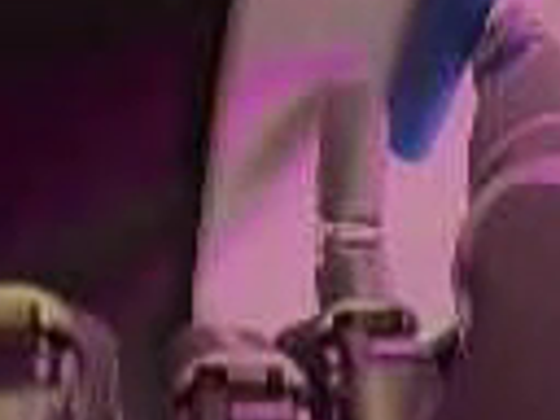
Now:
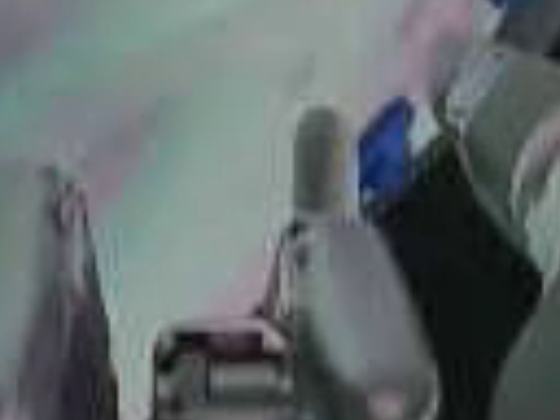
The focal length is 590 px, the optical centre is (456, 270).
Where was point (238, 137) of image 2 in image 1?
[418, 268]
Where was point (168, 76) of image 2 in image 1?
[392, 235]
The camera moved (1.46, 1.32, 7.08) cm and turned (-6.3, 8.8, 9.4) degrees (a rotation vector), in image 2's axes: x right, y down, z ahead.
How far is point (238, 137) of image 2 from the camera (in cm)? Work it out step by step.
In image 1: (418, 268)
Lens distortion: too large to triangulate
Estimated depth ≈ 19.6 cm
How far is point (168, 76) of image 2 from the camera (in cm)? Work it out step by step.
In image 1: (392, 235)
Lens distortion: too large to triangulate
Estimated depth ≈ 14.0 cm
